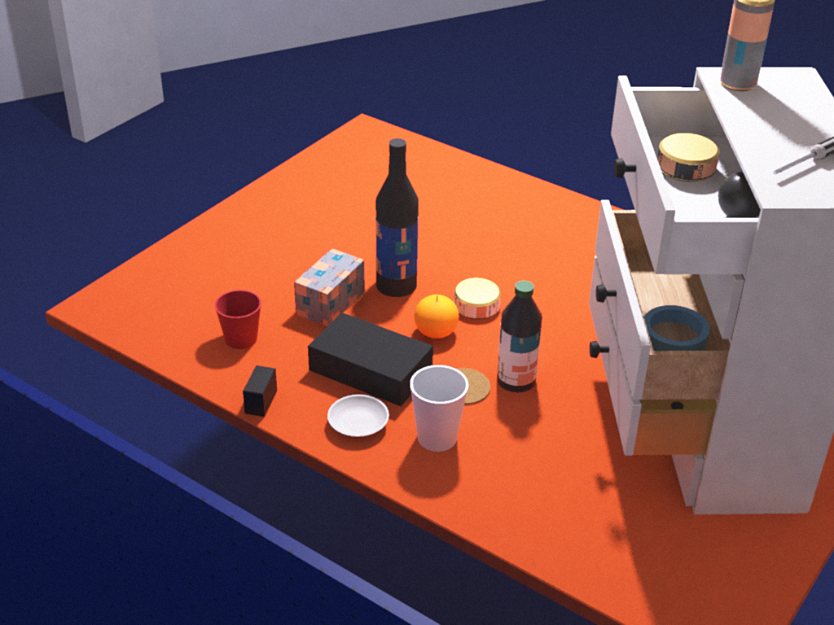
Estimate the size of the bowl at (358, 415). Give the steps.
Actual size ≈ 9.7 cm
Edges: (327, 415), (388, 415)
Apparent size = 388 - 327 = 61 px
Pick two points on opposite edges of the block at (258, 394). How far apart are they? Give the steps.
Actual size ≈ 8.1 cm
Edges: (249, 413), (271, 368)
Apparent size = √((271 - 249)² + (413 - 368)²) = 50 px
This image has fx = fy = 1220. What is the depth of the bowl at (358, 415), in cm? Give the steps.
Depth = focal length × actual size / apparent size = 1220 × 9.7 / 61 = 194.0 cm
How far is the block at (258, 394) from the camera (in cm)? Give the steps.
Depth = focal length × actual size / apparent size = 1220 × 8.1 / 50 = 197.6 cm
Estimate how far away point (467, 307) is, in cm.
216.5
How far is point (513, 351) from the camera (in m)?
1.976
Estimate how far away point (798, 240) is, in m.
1.516
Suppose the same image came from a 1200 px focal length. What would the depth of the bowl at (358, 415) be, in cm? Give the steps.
Depth = focal length × actual size / apparent size = 1200 × 9.7 / 61 = 190.8 cm
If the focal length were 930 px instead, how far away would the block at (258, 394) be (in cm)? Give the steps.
Depth = focal length × actual size / apparent size = 930 × 8.1 / 50 = 150.7 cm
